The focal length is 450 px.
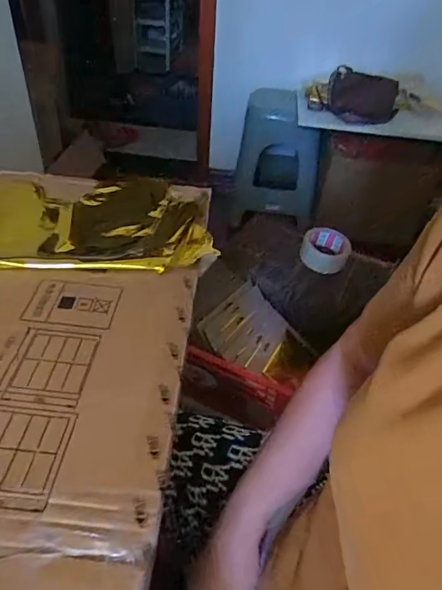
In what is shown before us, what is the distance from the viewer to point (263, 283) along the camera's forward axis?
0.986 metres

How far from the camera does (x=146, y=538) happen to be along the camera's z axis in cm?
31.2

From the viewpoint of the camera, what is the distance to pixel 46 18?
479 millimetres

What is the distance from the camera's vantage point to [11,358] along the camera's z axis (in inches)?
16.37

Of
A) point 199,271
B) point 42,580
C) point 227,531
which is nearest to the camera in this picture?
point 42,580

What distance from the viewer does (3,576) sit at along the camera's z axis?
0.943ft

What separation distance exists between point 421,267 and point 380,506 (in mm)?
142

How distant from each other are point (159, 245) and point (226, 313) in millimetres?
320

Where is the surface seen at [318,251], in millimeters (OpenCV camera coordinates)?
(209, -93, 954)

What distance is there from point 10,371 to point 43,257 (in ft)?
0.529

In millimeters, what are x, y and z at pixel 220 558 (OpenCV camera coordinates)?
(0, 272, 461)

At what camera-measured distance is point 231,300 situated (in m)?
0.879

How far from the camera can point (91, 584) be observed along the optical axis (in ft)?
0.947

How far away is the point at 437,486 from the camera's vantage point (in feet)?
0.690

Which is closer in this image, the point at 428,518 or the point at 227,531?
the point at 428,518

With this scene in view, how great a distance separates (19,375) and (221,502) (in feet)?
0.969

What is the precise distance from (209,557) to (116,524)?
0.658ft

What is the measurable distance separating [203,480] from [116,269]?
0.953 ft

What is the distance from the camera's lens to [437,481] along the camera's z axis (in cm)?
21.1

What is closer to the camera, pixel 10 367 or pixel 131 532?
pixel 131 532

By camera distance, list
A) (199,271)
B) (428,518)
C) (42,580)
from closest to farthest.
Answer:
(428,518), (42,580), (199,271)

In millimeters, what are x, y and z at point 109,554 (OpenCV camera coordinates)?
(-76, 176, 302)
